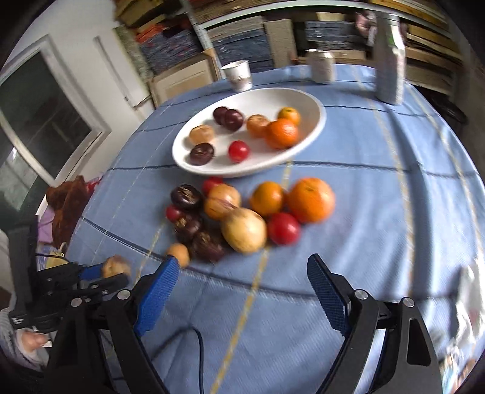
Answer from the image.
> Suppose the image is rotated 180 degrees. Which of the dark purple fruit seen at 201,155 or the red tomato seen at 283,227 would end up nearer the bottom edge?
the dark purple fruit
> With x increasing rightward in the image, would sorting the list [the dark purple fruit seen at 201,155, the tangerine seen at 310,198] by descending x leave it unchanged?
no
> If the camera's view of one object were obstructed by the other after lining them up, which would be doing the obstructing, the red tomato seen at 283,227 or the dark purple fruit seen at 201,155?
the red tomato
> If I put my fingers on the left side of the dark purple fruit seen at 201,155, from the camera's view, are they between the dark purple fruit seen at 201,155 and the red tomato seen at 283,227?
no
